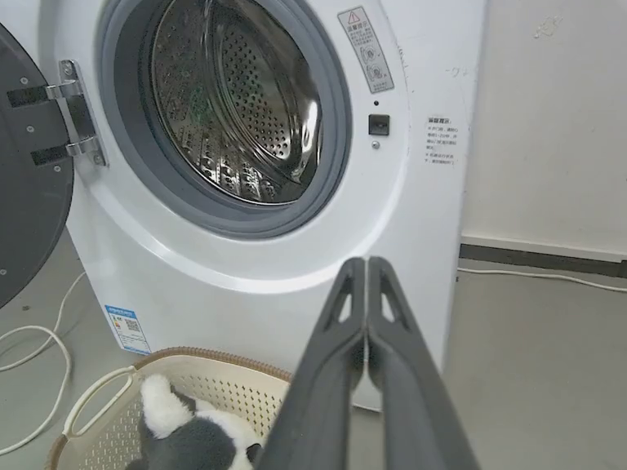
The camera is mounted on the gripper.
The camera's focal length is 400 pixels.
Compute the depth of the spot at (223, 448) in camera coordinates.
about 19.7 inches
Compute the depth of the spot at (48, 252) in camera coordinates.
about 22.9 inches
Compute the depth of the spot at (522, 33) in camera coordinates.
about 29.5 inches
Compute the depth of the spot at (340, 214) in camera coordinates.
about 19.5 inches
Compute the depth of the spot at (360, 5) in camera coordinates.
about 14.8 inches
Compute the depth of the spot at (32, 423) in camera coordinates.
about 28.1 inches
